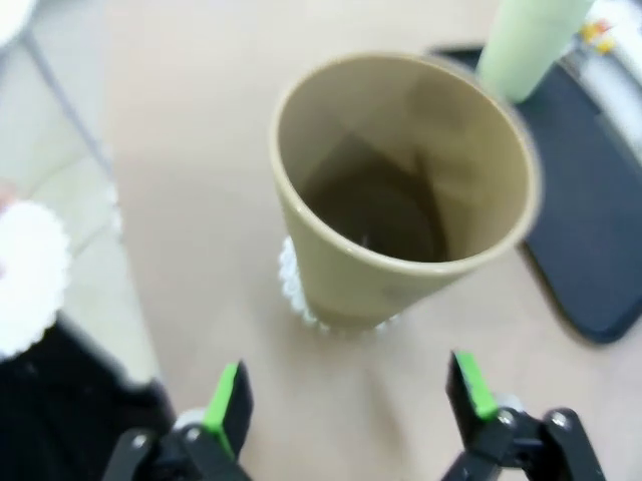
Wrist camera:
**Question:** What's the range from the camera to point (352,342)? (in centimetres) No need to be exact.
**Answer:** 24 centimetres

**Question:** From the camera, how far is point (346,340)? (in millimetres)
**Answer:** 237 millimetres

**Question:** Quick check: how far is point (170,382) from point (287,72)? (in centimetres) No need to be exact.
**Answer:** 29 centimetres

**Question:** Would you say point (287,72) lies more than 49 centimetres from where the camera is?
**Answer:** No

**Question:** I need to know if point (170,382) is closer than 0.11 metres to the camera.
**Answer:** No

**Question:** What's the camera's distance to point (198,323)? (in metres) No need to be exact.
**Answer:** 0.24 metres

